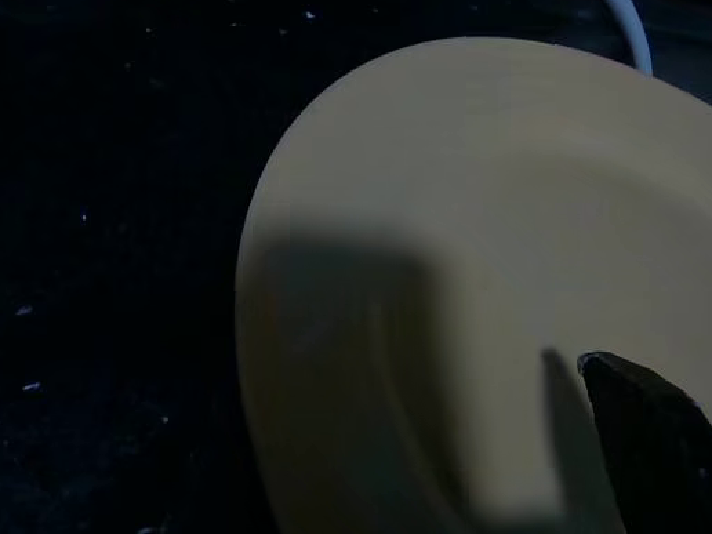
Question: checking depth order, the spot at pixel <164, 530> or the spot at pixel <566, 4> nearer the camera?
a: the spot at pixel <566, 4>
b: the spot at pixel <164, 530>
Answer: b: the spot at pixel <164, 530>

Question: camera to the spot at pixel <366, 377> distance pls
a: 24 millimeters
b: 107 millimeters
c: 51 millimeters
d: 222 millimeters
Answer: b: 107 millimeters

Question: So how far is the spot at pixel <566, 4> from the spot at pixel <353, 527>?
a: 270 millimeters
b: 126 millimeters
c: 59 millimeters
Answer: a: 270 millimeters

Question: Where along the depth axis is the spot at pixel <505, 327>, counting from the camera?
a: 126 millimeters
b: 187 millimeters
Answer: a: 126 millimeters

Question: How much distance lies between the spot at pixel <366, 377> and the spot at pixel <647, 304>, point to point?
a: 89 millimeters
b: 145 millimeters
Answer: a: 89 millimeters

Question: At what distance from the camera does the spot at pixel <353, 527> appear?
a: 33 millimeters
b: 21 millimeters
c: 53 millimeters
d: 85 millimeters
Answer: d: 85 millimeters

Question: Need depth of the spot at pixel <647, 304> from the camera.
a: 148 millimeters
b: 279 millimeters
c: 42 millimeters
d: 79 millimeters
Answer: a: 148 millimeters

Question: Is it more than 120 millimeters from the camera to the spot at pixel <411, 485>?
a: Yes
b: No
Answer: b: No

